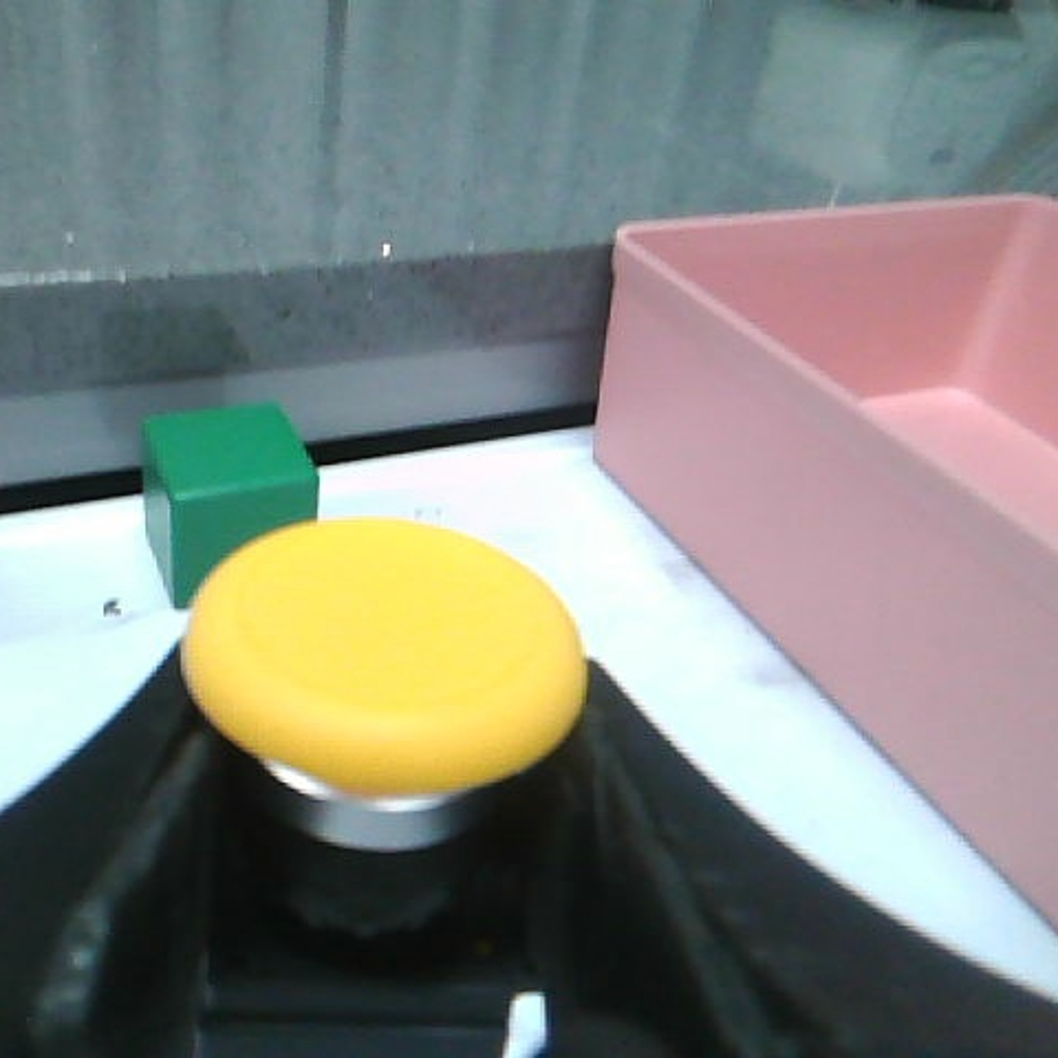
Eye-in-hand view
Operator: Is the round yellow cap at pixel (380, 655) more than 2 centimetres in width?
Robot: yes
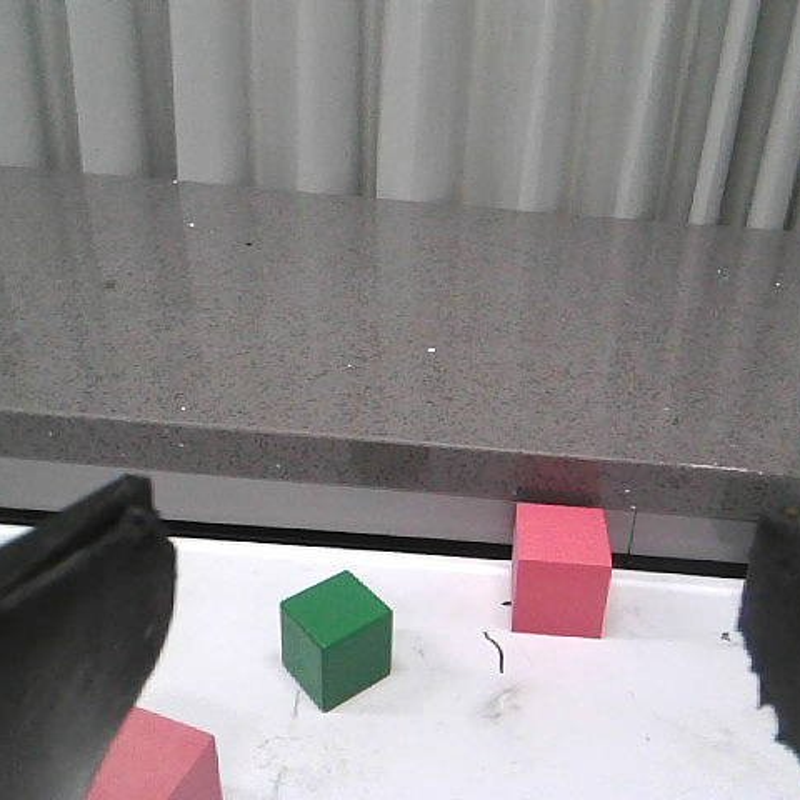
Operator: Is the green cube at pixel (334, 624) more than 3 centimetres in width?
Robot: yes
